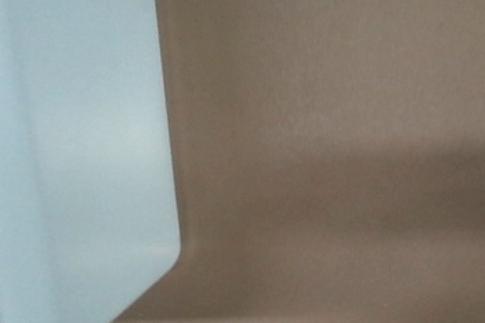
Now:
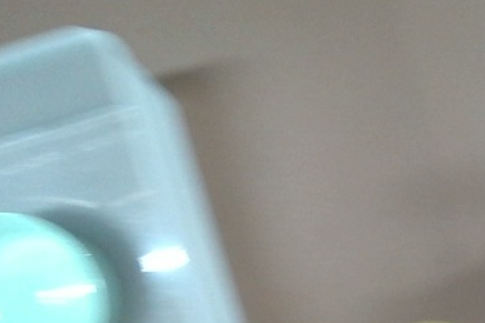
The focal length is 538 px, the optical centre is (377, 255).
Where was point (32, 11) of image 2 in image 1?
out of view
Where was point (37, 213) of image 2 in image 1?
out of view
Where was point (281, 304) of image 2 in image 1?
[249, 97]
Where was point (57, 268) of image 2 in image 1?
out of view
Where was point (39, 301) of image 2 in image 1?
out of view
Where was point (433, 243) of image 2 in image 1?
out of view
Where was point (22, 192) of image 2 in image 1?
out of view
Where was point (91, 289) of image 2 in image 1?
out of view
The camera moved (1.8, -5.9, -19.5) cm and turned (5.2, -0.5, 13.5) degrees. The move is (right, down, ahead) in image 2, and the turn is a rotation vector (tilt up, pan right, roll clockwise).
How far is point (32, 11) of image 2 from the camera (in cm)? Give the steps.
Match in image 1: out of view, so can't triangulate
Depth by eye ≈ 35.6 cm
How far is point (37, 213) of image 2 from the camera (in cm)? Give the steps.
Match in image 1: out of view, so can't triangulate
Depth by eye ≈ 36.6 cm
